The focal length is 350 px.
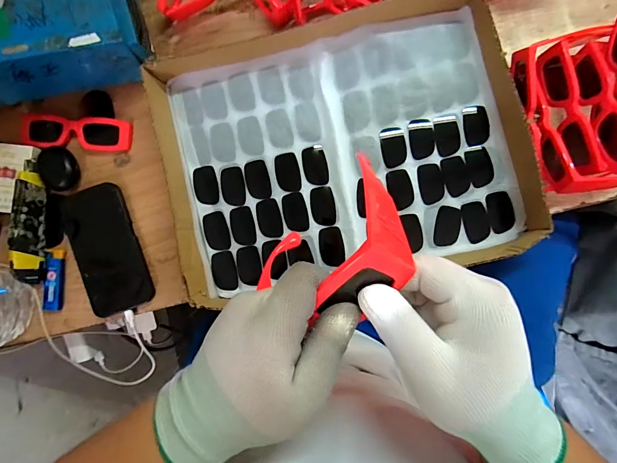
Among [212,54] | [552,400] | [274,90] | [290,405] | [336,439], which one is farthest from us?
[552,400]

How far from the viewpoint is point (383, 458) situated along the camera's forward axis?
243 millimetres

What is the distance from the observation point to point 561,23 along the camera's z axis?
1.445 feet

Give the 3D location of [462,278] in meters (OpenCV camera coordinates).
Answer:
(0.086, 0.026, 0.196)

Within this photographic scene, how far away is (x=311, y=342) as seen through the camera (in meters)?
0.21

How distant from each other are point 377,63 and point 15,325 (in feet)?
1.86

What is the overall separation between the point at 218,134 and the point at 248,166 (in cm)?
5.8

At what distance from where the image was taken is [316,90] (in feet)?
1.48

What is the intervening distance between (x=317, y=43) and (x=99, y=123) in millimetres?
305

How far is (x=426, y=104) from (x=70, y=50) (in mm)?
406

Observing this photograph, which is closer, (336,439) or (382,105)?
(336,439)

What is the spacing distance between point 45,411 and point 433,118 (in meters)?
0.79

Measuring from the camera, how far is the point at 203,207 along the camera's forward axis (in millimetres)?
456

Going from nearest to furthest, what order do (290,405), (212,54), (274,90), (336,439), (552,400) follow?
(290,405), (336,439), (212,54), (274,90), (552,400)

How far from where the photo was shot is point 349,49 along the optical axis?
0.44m

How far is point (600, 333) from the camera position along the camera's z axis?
1.669ft

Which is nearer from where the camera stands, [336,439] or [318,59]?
[336,439]

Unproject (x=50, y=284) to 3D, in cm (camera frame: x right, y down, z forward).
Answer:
(-33.7, 6.9, 47.2)

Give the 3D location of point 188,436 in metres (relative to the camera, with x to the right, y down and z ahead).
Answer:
(-0.069, 0.118, 0.207)

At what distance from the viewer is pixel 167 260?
0.47 metres

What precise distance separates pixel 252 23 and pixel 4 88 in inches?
11.78

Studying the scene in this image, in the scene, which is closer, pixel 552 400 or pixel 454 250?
pixel 454 250

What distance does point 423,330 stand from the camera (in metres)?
0.20
